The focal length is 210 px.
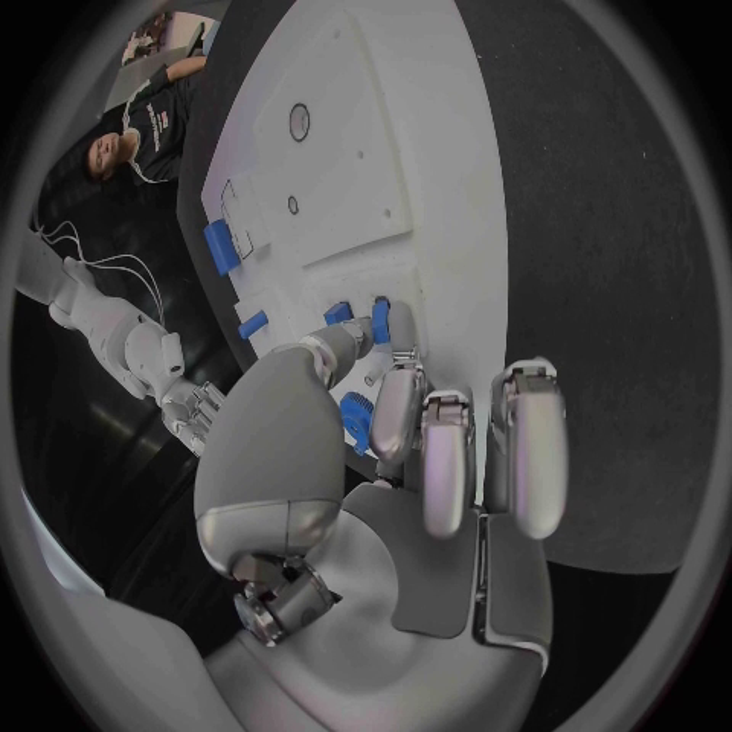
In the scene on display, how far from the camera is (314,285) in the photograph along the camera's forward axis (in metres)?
0.165

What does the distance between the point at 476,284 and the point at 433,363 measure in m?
0.056

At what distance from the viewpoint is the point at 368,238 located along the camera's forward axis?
11.7cm

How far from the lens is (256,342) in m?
0.319

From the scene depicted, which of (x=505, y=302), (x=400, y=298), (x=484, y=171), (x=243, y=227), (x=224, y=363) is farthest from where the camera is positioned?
(x=224, y=363)

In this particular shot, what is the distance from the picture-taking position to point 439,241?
10.2 cm

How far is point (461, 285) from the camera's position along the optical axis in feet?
0.351

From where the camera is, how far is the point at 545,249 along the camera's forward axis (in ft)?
0.235

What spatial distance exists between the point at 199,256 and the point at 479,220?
64.9 centimetres

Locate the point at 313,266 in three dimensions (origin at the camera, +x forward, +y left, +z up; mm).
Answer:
(168, 48, 70)

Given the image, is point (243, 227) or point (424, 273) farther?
point (243, 227)

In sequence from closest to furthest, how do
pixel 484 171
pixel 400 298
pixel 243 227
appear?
pixel 484 171 → pixel 400 298 → pixel 243 227

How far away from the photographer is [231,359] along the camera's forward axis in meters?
0.850

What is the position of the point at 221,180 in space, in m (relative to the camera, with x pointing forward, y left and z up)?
(0.185, 0.191, 0.194)

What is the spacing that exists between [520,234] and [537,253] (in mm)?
11

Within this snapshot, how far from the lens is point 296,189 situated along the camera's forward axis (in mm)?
127

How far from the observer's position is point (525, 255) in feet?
0.260

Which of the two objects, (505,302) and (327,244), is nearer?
(505,302)

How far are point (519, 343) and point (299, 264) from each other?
171 mm

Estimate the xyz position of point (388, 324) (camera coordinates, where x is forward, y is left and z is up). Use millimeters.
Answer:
(123, -11, 21)

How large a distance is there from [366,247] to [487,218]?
7.7 centimetres

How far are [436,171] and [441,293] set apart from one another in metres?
0.056

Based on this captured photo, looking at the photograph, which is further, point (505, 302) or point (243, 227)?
point (243, 227)
